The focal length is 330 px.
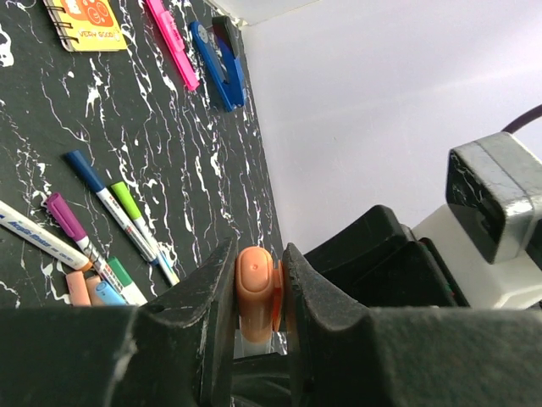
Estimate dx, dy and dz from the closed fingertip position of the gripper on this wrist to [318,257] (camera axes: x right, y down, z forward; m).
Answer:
(0.031, 0.009, 0.032)

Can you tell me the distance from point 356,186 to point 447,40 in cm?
33.4

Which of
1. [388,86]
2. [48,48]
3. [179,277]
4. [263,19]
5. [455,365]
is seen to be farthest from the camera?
[263,19]

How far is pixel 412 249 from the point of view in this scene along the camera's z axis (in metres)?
0.163

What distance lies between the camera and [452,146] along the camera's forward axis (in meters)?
0.659

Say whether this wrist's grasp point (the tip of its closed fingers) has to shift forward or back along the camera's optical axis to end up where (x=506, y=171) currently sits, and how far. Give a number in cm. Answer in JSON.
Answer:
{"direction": "back", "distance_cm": 2.3}

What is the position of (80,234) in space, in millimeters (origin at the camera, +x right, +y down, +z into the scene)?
(-153, 24, 273)

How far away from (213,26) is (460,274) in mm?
510

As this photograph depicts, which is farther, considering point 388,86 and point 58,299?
point 388,86

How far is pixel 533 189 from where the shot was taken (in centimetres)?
11.8

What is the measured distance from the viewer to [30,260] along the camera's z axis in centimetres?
24.2

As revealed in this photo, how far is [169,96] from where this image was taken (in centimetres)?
44.1

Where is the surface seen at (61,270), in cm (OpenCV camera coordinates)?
(-16.3, 5.2, 26.3)

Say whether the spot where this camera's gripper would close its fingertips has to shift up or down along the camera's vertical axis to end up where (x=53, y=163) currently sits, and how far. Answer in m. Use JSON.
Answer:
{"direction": "up", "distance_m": 0.054}

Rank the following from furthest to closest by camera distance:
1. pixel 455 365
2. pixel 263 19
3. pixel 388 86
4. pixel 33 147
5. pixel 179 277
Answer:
pixel 263 19
pixel 388 86
pixel 179 277
pixel 33 147
pixel 455 365

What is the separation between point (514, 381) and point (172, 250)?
39.2 cm

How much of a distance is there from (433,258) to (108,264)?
0.864ft

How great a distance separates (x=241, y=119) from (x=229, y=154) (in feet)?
0.359

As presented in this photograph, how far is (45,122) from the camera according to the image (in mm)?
270

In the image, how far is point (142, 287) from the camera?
1.123ft

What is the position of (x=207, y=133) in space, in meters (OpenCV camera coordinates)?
(-0.090, -0.113, 0.519)

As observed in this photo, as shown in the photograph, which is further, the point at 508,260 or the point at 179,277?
the point at 179,277

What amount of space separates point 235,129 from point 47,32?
362 millimetres

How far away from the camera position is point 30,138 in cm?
25.6

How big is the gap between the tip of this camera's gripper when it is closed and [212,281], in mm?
56

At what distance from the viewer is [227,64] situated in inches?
21.74

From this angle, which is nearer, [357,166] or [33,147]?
[33,147]
